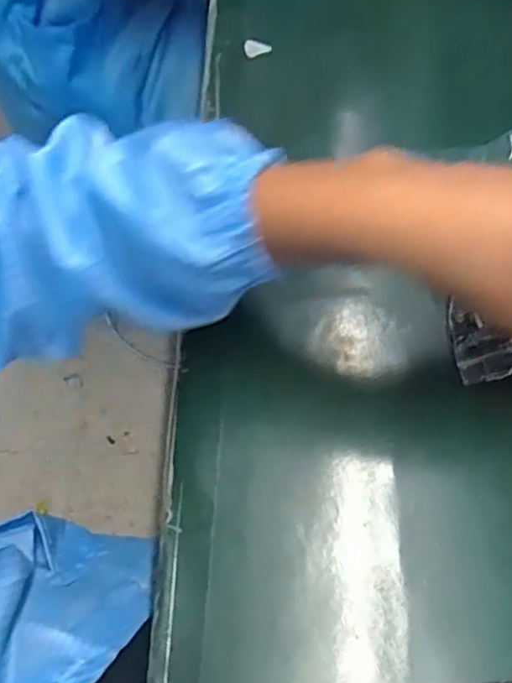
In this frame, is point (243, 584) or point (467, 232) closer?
point (467, 232)

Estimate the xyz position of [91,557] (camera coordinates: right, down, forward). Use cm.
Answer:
(-12.2, 16.1, 48.0)

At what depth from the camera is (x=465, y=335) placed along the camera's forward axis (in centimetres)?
34.9

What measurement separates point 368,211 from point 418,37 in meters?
0.359

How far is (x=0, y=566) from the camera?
35.4cm

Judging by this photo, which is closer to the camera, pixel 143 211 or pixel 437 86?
pixel 143 211

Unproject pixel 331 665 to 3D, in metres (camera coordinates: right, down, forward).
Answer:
(0.032, 0.141, 0.268)

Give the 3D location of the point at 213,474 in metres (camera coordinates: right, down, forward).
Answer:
(-0.020, 0.065, 0.317)

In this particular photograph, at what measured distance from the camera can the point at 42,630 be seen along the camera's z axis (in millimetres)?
378

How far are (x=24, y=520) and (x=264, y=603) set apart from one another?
0.217 metres

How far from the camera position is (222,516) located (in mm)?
304

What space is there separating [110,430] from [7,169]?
0.899 meters

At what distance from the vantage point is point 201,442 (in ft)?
1.071

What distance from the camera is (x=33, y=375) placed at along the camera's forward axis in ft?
4.004

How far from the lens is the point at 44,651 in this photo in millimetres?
361

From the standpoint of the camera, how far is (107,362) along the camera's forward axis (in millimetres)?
1246

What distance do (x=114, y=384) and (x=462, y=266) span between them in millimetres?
1008

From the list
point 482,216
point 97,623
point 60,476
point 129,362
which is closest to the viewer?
point 482,216

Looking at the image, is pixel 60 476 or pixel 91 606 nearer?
pixel 91 606

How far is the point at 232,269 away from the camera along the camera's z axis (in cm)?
29.4

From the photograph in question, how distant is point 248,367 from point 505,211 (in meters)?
0.151

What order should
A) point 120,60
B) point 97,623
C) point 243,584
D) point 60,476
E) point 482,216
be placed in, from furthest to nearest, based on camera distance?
1. point 60,476
2. point 120,60
3. point 97,623
4. point 243,584
5. point 482,216

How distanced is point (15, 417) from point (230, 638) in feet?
3.340
